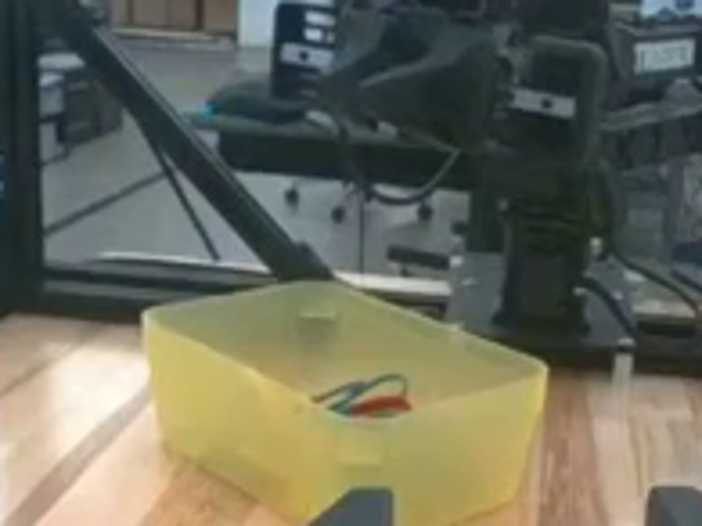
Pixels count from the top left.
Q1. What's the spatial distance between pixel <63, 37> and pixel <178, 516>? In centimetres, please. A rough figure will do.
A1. 37 cm

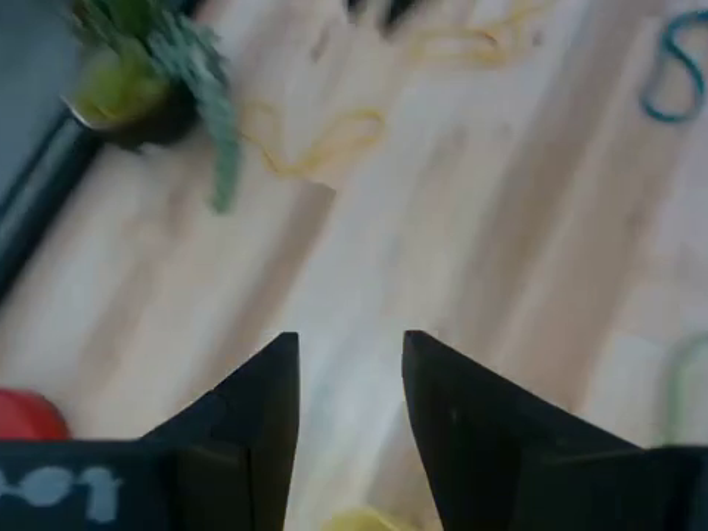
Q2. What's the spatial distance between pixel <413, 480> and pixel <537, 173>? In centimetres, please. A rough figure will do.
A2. 19 cm

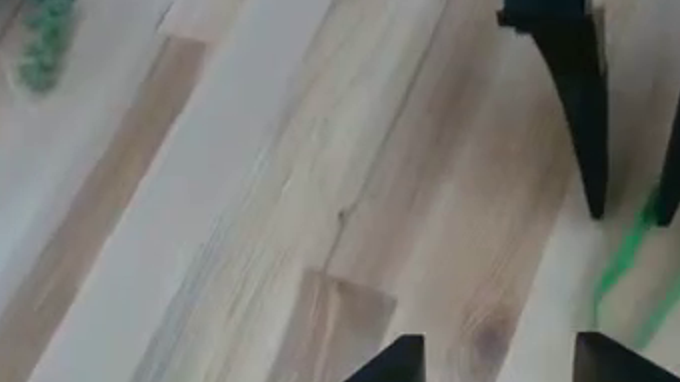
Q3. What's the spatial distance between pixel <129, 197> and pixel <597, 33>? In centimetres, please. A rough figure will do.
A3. 20 cm

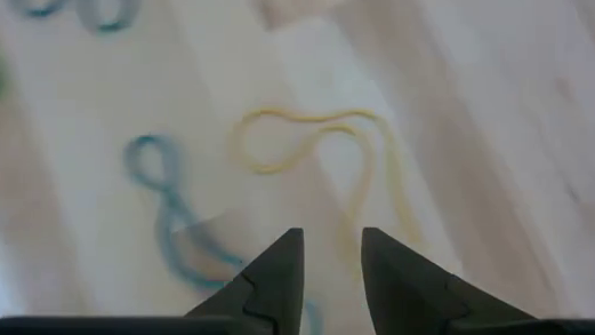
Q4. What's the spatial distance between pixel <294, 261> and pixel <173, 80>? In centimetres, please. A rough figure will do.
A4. 15 cm

